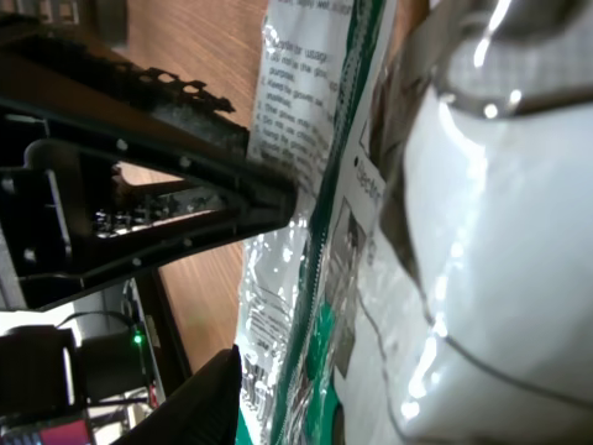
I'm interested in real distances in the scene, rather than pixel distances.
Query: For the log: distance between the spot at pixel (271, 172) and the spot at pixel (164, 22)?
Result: 0.22 m.
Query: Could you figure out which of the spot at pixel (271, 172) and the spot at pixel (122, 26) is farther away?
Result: The spot at pixel (122, 26).
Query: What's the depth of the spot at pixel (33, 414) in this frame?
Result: 0.33 m.
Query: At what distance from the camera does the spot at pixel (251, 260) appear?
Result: 0.15 m.
